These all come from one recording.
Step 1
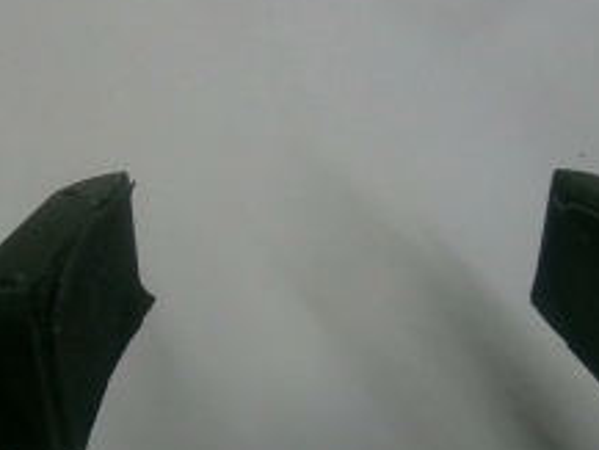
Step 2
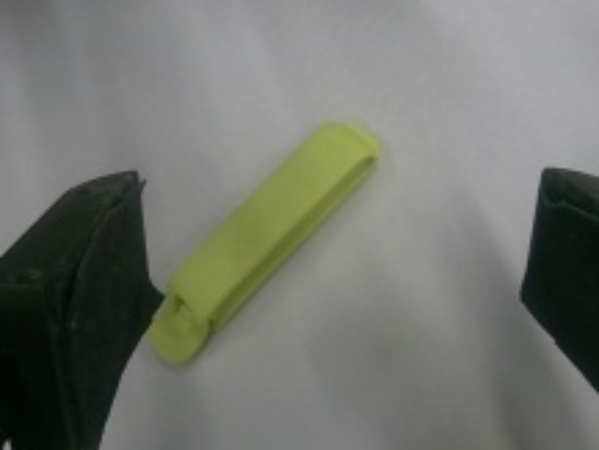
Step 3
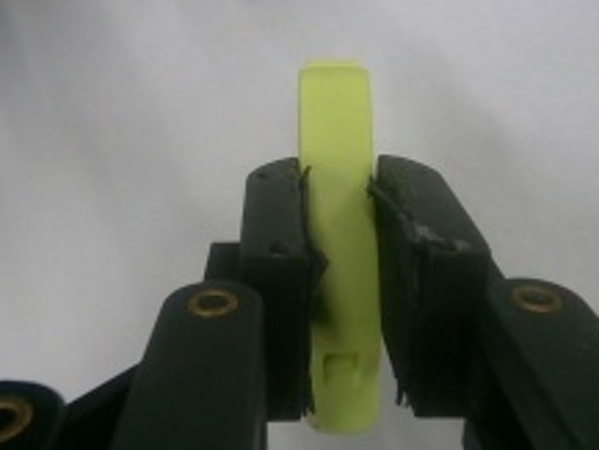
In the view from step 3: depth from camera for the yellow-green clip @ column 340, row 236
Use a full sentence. From where the picture was taken, the yellow-green clip @ column 340, row 236 is about 9.3 centimeters away.
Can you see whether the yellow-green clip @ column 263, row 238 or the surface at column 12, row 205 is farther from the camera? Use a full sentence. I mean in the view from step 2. Seen from the camera, of the yellow-green clip @ column 263, row 238 and the surface at column 12, row 205 the further one is the surface at column 12, row 205.
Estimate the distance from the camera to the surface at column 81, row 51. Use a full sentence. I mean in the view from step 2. Along the camera's viewing axis, the surface at column 81, row 51 is 17.0 centimeters out.
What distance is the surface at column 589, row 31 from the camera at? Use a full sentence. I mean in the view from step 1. The surface at column 589, row 31 is at a depth of 15.4 centimeters.
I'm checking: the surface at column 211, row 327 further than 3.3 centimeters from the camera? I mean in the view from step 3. yes
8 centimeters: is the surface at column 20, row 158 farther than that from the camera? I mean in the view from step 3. yes
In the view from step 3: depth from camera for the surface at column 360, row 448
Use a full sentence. Measured from the camera, the surface at column 360, row 448 is 13.1 centimeters away.
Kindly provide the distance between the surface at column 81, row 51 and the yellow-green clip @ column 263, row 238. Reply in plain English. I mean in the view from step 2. Straight-line distance, the surface at column 81, row 51 to the yellow-green clip @ column 263, row 238: 8.6 centimeters.
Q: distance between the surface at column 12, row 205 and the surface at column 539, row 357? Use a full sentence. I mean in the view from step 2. The actual distance between the surface at column 12, row 205 and the surface at column 539, row 357 is close to 13.4 centimeters.
